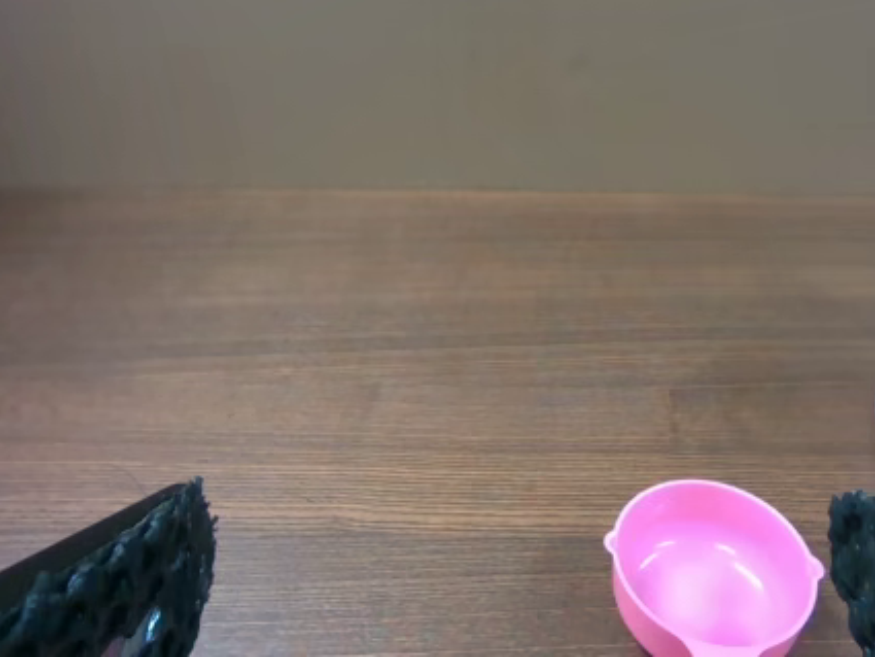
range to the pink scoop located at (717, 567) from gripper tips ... 20 cm
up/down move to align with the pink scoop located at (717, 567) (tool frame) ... down by 15 cm
